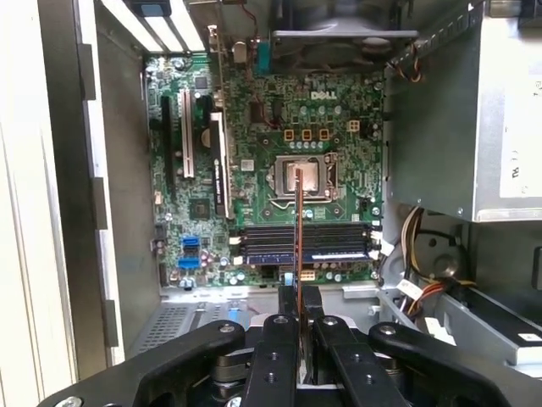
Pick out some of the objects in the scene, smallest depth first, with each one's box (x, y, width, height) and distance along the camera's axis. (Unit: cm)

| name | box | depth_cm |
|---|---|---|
| black cooling fan | [271, 0, 147, 74] | 20.5 |
| green computer motherboard | [146, 55, 238, 233] | 35.2 |

